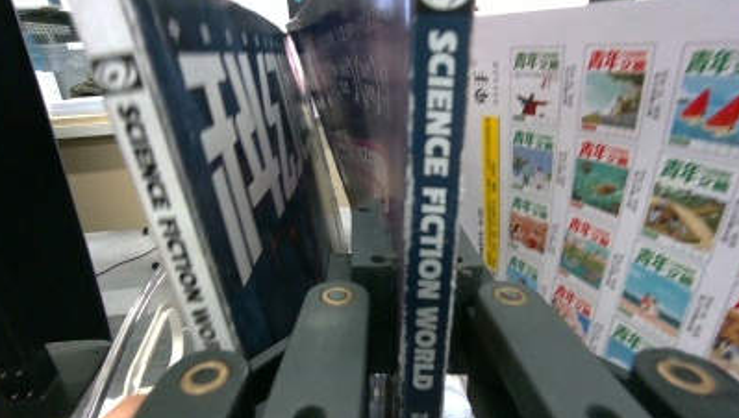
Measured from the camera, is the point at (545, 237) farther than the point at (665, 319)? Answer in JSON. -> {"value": true}
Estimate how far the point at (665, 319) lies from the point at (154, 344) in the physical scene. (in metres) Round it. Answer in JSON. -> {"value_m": 0.22}
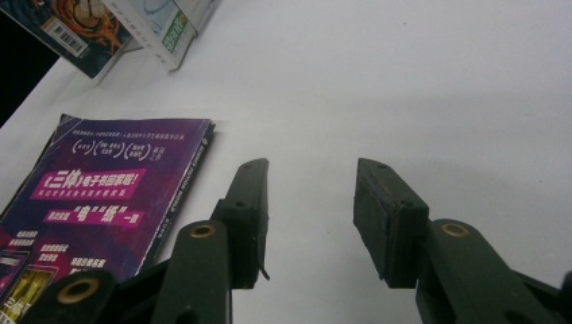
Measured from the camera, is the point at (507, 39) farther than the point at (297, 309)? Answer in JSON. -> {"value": true}
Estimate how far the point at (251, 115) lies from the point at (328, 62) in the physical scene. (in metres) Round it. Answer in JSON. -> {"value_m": 0.06}
